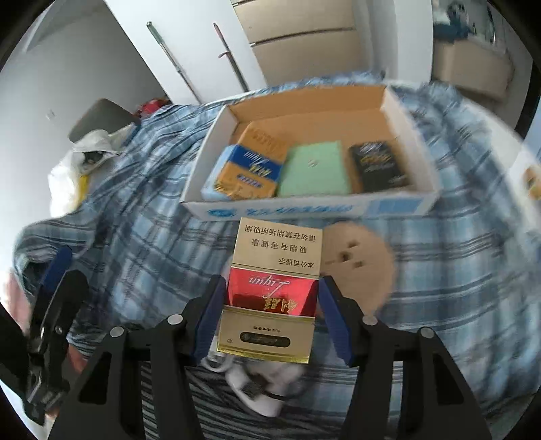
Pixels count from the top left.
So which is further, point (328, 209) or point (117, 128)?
point (117, 128)

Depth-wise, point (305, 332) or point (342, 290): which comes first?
point (305, 332)

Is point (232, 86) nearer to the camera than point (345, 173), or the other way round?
point (345, 173)

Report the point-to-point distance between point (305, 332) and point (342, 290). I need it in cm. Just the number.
4.8

